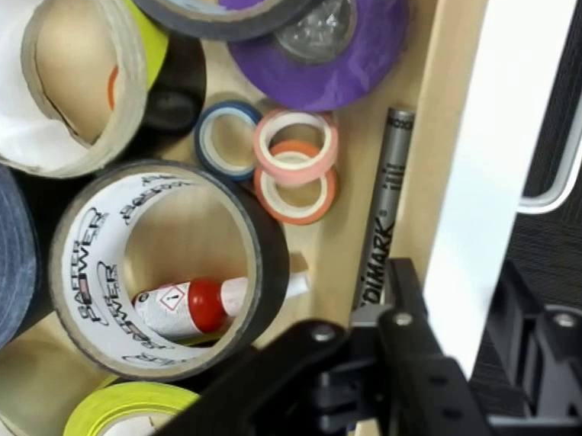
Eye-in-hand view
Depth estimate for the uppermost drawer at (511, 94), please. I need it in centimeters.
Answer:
about 13.3 centimeters
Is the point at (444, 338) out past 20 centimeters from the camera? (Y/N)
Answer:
N
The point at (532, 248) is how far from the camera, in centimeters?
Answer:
about 94.0 centimeters
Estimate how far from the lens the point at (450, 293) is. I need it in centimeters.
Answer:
about 15.1 centimeters
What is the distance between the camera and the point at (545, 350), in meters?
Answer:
about 0.114 meters
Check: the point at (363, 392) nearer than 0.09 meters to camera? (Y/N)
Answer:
N
